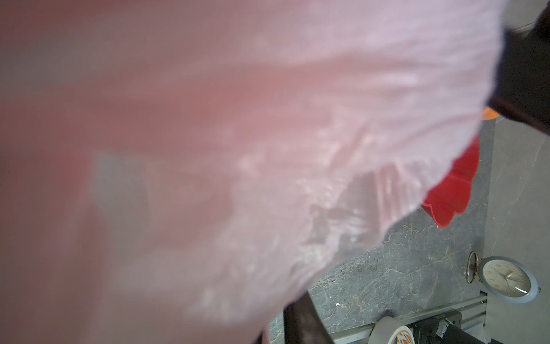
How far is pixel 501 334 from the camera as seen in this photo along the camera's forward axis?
512 millimetres

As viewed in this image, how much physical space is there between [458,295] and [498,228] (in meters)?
0.29

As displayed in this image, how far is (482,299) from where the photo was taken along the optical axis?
528 mm

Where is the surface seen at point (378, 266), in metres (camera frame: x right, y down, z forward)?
(0.161, 0.149, 0.299)

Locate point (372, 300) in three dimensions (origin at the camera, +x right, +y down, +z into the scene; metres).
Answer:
(0.150, 0.195, 0.294)

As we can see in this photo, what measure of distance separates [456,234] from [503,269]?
0.484ft

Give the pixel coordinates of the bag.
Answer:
[238, 134]

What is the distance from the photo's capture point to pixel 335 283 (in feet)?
0.83

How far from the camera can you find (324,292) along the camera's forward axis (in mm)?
244

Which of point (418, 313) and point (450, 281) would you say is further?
point (450, 281)

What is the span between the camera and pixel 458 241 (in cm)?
45.4

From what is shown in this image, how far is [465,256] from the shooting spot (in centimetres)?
47.6

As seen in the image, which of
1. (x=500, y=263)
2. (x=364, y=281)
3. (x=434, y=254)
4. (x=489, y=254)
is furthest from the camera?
(x=489, y=254)

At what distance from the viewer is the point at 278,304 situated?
0.07 m

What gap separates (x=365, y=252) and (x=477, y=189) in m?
0.47

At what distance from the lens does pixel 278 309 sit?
0.237 ft

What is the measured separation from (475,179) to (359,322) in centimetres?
49.7

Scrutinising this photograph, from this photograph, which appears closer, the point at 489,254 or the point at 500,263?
the point at 500,263
